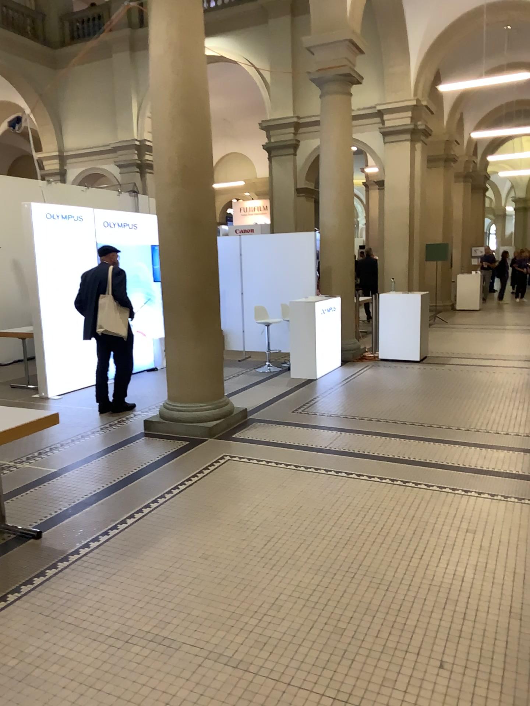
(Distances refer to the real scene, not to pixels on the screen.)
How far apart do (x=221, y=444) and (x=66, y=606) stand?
2.25 m

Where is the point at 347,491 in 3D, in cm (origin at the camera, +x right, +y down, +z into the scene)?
(54, 93, 388)

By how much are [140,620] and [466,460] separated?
8.75ft

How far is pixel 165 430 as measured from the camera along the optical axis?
4.97 m

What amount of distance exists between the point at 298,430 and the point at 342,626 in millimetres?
2576

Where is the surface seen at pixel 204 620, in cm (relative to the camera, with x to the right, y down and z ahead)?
(-27, 116, 253)

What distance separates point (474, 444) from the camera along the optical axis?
4.52 metres

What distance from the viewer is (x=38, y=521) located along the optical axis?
11.6 feet

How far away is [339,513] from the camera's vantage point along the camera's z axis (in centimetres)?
356

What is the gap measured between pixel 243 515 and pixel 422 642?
1440 millimetres

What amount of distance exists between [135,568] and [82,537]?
0.51 m

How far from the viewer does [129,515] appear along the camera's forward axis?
3.59 m

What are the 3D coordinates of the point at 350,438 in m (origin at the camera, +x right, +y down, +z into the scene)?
(0.69, 0.71, 4.77)

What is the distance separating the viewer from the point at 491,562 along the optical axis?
2.93 metres

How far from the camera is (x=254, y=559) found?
3.02 metres

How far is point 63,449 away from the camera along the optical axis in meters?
4.85

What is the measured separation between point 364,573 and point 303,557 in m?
0.34

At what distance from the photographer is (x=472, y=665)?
7.26ft
